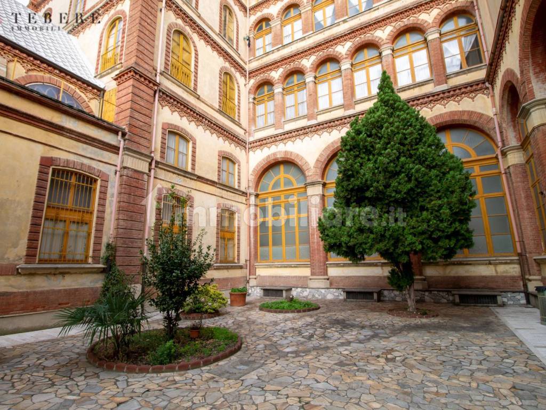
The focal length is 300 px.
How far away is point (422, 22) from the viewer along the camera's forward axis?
1240cm

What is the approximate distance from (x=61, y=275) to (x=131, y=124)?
16.2 feet

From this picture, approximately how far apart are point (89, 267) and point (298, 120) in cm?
1074

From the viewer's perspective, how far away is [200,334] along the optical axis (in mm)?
6066

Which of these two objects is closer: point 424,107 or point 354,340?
point 354,340

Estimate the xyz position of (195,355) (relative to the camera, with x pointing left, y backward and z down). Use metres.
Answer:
(1.27, -4.89, 2.47)

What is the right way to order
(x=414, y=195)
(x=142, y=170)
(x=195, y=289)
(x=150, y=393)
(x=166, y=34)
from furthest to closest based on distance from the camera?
(x=166, y=34) > (x=142, y=170) > (x=414, y=195) > (x=195, y=289) > (x=150, y=393)

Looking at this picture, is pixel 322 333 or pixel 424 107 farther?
pixel 424 107

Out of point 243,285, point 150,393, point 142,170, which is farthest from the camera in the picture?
point 243,285

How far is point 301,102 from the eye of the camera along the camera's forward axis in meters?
14.9

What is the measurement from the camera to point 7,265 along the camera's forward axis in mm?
6641

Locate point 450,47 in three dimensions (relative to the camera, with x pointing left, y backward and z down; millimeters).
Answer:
(-7137, -11977, -6321)

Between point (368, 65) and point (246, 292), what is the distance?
1124 centimetres

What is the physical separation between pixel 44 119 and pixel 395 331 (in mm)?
9876

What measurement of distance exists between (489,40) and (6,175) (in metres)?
15.2

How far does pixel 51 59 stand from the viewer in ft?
34.5

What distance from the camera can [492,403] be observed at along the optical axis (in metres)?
3.35

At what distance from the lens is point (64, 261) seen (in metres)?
7.71

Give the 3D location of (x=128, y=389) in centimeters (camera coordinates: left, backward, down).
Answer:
(186, -383, 238)

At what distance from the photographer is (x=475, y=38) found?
11.5 m

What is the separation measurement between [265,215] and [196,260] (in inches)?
364

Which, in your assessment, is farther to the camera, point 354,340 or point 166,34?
point 166,34

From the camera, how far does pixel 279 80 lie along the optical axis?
15477 mm
